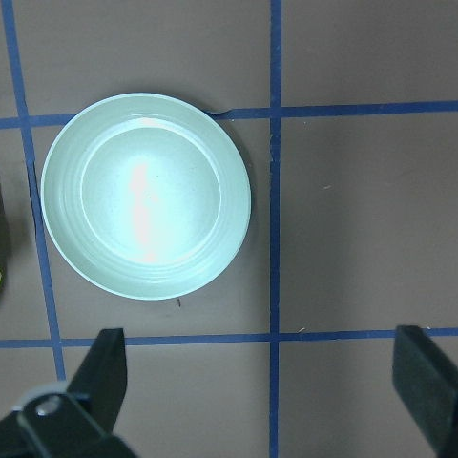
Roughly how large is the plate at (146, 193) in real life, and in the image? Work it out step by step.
True span ≈ 19.6 cm
Edge pixels: (41, 196), (250, 196)
Span in the image = 250 − 41 = 209 px
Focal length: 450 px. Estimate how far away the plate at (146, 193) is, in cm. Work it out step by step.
Distance from the camera = focal length × true span ÷ span in the image = 450 × 19.6 ÷ 209 = 42.2 cm
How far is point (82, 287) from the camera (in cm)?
46.7
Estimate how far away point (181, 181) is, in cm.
43.2
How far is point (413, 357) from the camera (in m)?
0.129
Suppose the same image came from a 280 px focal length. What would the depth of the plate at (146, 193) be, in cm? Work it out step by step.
Distance from the camera = focal length × true span ÷ span in the image = 280 × 19.6 ÷ 209 = 26.3 cm
